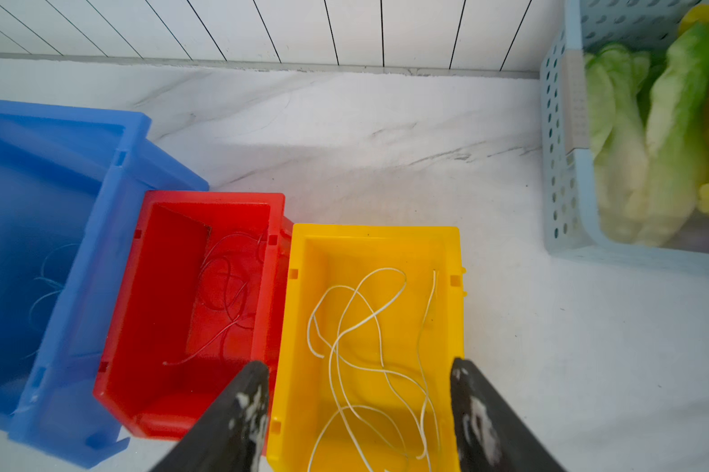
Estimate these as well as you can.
Question: Does the right half of the photo contain less or more of the blue bin seen at (51, 177) than the left half?
Answer: Less.

Question: From which side should air be blown at the small red plastic box seen at (210, 248) to move it away from the photo's middle, left or right?
Answer: Right.

